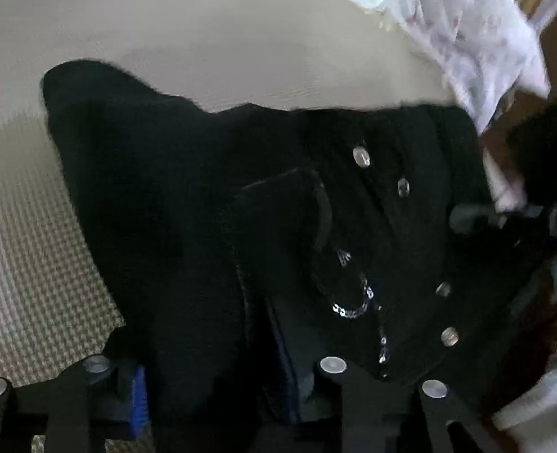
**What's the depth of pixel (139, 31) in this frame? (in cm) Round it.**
About 22 cm.

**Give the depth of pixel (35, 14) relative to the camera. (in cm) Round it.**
About 17 cm.

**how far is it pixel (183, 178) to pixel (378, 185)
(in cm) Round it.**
About 11 cm.

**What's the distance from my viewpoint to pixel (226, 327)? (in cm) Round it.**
About 11 cm.

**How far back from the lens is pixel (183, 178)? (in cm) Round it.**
About 12 cm.

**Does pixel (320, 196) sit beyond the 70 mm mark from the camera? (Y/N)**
Y.

